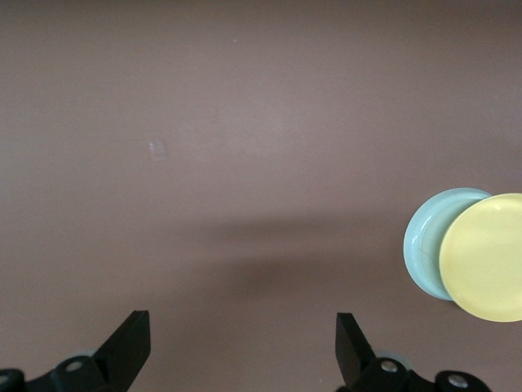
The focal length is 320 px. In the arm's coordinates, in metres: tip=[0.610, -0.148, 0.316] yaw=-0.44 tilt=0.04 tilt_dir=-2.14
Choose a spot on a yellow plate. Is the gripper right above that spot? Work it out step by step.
Yellow plate: at (481, 248)
Spot straight below the gripper: (258, 213)
Error right in the picture ≈ 0.291 m
Error up in the picture ≈ -0.036 m
Picture right, in the arm's axes = (cos(yaw), sin(yaw)) = (cos(-0.44), sin(-0.44)) = (0.905, -0.426)
Picture up, in the arm's axes = (-sin(yaw), cos(yaw)) = (0.426, 0.905)
Move = error right · picture right + error up · picture up = 0.291 · (0.905, -0.426) + (-0.036) · (0.426, 0.905) = (0.248, -0.157) m
New position = tip + move = (0.610, -0.148) + (0.248, -0.157) = (0.858, -0.305) m
Distance to move = √(0.248² + (-0.157)²) = 0.294 m
Lined up (within 0.02 m)? 0.294 ≥ 0.02, so no
